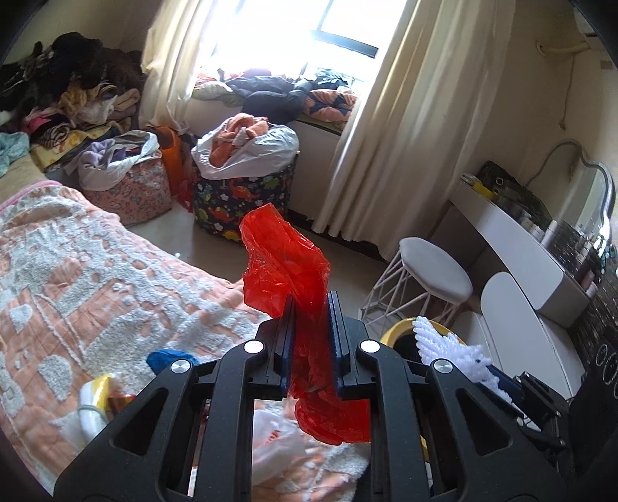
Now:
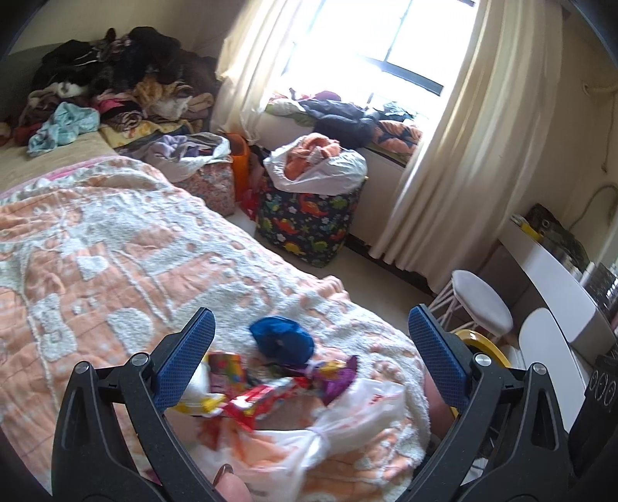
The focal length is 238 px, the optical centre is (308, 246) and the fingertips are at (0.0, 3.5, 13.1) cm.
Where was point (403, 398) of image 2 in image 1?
[296, 438]
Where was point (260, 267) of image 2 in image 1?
[161, 286]
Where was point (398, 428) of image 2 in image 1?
[325, 446]
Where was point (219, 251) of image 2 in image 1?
[121, 276]
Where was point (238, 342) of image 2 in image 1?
[143, 374]
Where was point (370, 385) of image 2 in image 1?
[268, 418]
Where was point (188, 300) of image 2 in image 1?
[94, 338]
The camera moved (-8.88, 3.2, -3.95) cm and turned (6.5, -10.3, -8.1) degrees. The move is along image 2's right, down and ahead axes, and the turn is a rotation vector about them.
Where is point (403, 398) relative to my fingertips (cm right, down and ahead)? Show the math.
Match in image 1: (296, 438)
Lens distortion: too large to triangulate
Depth ≈ 16.6 cm
Right of the camera ≈ 8.3 cm
Down from the camera ≈ 13.5 cm
From the fingertips = (right, down, depth) - fingertips = (8.3, 13.5, 16.6) - (0.0, 3.5, 13.1) = (8.3, 10.0, 3.5) cm
Between the fingers? no
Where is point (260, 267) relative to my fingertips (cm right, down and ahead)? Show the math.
Match in image 1: (161, 286)
Lens distortion: too large to triangulate
Depth ≈ 34.8 cm
Right of the camera ≈ -7.2 cm
Down from the camera ≈ 3.2 cm
From the fingertips = (right, down, depth) - fingertips = (-7.2, 3.2, 34.8) - (0.0, 3.5, 13.1) = (-7.2, -0.3, 21.7) cm
Between the fingers? no
